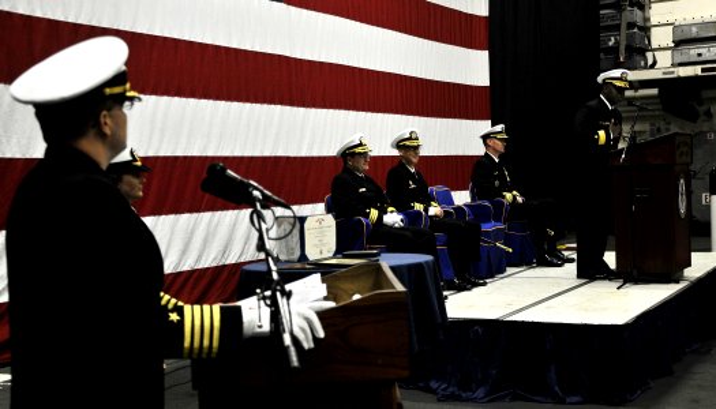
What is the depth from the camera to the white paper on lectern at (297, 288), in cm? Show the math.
Opposite edges: (236, 304), (320, 273)
Actual size across the line of sight ≈ 16.3 cm
Size in pixels = sqrt((320 - 236)^2 + (304 - 273)^2) = 90 px
Focal length ≈ 930 px
Depth = focal length * actual size / size in pixels = 930 * 16.3 / 90 = 168.4 cm
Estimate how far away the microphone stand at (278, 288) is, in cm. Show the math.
Opposite edges: (255, 189), (295, 367)
Actual size across the line of sight ≈ 27.9 cm
Size in pixels = sqrt((295 - 255)^2 + (367 - 189)^2) = 182 px
Depth = focal length * actual size / size in pixels = 930 * 27.9 / 182 = 142.6 cm
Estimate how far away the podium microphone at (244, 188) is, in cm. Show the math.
Opposite edges: (205, 174), (290, 208)
Actual size across the line of sight ≈ 14.7 cm
Size in pixels = sqrt((290 - 205)^2 + (208 - 174)^2) = 92 px
Depth = focal length * actual size / size in pixels = 930 * 14.7 / 92 = 148.6 cm
